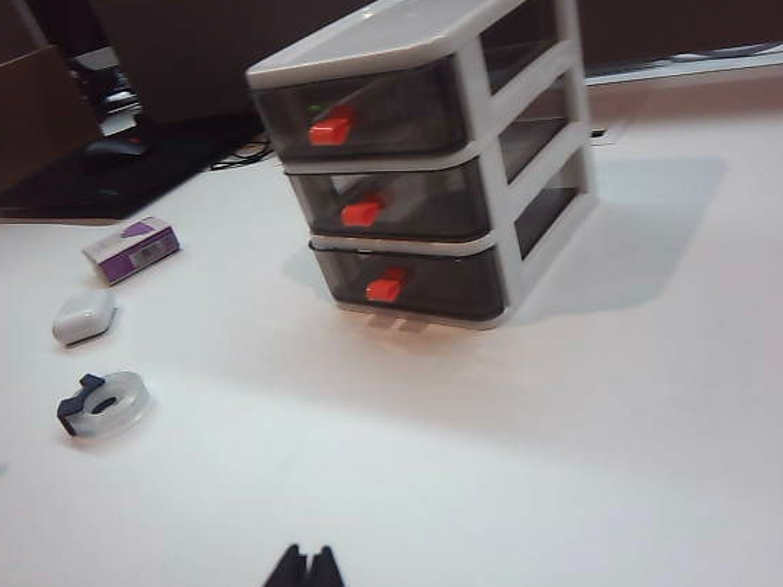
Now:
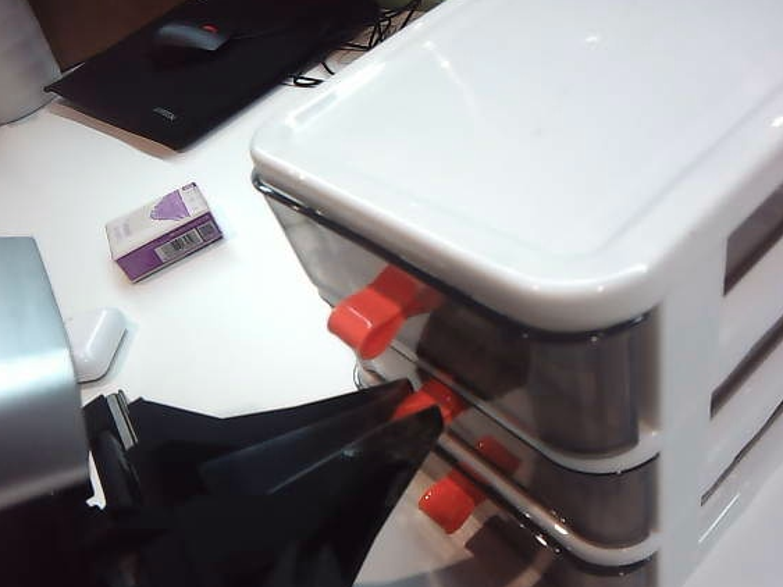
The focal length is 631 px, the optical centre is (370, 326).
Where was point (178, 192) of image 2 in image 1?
[140, 222]
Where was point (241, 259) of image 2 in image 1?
[197, 255]
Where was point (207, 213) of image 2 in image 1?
[168, 228]
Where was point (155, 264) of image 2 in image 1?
[129, 269]
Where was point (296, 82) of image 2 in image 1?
[213, 167]
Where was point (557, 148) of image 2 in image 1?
[409, 29]
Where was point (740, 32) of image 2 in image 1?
out of view
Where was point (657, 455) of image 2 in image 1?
[478, 156]
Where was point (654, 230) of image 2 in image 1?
[450, 29]
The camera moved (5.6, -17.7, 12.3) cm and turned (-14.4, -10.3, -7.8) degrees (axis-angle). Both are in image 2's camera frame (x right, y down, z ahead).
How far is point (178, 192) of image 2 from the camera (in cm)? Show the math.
In image 1: (140, 222)
Lens distortion: small
Corrected for the turn = (140, 222) rotated by (14.4, 10.3, 7.8) degrees = (276, 33)
Disparity in y = 33 − 192 = -159 px
Pixels from centre = 33 − 326 = -293 px
Depth = (focal length × move down − pixels from centre × move ahead) ÷ disparity = (631 × (-17.7) − (-293) × 12.3) ÷ (-159) = (-11168.7 − (-3603.9)) ÷ (-159) = -7564.8 ÷ (-159) = 47.6 cm
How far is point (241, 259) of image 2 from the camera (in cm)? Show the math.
In image 1: (197, 255)
Lens distortion: small
Corrected for the turn = (197, 255) rotated by (14.4, 10.3, 7.8) degrees = (330, 75)
Disparity in y = 75 − 259 = -184 px
Pixels from centre = 75 − 326 = -251 px
Depth = (focal length × move down − pixels from centre × move ahead) ÷ disparity = (631 × (-17.7) − (-251) × 12.3) ÷ (-184) = (-11168.7 − (-3087.3)) ÷ (-184) = -8081.4 ÷ (-184) = 43.9 cm
